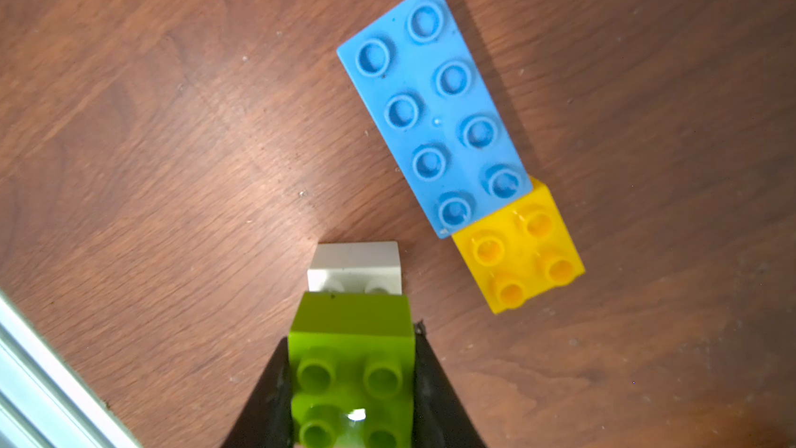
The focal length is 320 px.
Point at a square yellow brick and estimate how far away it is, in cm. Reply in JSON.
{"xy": [519, 258], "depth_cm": 9.9}
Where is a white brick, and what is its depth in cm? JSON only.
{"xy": [353, 264], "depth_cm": 10.7}
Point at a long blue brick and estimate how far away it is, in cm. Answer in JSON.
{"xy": [433, 108], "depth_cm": 9.0}
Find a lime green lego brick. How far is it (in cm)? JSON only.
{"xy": [352, 373], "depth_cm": 8.0}
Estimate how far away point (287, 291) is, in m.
0.130
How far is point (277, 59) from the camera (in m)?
0.107
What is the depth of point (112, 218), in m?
0.127
